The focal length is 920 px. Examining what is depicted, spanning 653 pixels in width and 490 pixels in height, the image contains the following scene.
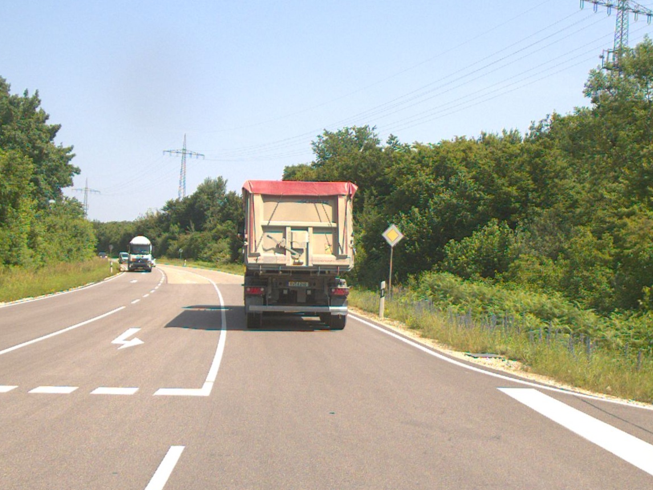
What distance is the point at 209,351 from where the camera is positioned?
1665cm

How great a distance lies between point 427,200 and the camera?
53399 mm

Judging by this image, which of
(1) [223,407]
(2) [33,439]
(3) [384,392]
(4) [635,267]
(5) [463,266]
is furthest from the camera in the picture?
(5) [463,266]

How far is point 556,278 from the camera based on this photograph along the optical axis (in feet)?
95.6

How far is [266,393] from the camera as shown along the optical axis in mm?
11457

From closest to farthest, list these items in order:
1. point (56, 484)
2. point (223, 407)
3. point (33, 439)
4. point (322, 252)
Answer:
point (56, 484)
point (33, 439)
point (223, 407)
point (322, 252)

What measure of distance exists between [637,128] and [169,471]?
115 feet

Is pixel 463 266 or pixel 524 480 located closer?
pixel 524 480

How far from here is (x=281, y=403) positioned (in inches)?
419

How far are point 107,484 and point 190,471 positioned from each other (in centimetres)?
69

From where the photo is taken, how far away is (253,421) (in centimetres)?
944

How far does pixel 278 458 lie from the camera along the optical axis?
760cm

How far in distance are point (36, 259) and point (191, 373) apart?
49.8 m

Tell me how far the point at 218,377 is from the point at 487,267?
2811 centimetres

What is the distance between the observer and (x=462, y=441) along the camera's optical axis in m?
8.45

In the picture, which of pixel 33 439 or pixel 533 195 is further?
pixel 533 195

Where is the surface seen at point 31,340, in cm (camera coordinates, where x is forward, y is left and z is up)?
(1802, 581, -179)

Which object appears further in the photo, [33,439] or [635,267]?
[635,267]

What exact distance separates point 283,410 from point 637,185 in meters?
25.3

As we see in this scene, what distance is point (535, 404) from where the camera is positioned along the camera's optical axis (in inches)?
430

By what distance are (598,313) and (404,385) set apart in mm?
12440

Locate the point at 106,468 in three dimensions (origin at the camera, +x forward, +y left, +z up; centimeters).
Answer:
(709, 170, -165)

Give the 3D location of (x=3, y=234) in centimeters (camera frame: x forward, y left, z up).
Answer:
(4947, 1746, 53)
